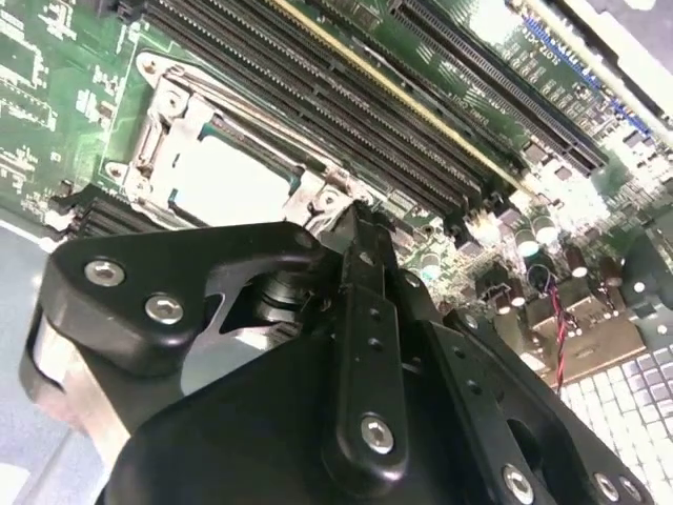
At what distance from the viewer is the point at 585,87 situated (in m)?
0.134

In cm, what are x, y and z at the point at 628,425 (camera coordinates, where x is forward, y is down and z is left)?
(15.5, 6.6, -11.0)

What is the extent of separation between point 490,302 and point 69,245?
183 millimetres

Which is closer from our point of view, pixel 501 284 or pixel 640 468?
pixel 640 468

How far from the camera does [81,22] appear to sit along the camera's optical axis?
0.142m

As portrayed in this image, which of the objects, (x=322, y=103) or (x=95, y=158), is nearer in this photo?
(x=322, y=103)

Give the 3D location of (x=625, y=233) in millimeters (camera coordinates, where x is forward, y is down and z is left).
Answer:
(169, -7, -119)

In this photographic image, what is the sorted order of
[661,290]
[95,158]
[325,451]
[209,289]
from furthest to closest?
[95,158], [661,290], [209,289], [325,451]

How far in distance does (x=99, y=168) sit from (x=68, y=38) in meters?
0.055

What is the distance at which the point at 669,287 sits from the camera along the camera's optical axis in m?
0.157

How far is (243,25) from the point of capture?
0.133 meters

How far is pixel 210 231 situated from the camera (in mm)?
95

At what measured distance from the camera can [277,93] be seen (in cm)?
14.6

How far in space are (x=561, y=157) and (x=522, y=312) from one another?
8.3 cm

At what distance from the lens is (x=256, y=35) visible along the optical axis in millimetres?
134

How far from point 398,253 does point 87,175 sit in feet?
0.475

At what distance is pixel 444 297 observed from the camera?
0.684 ft
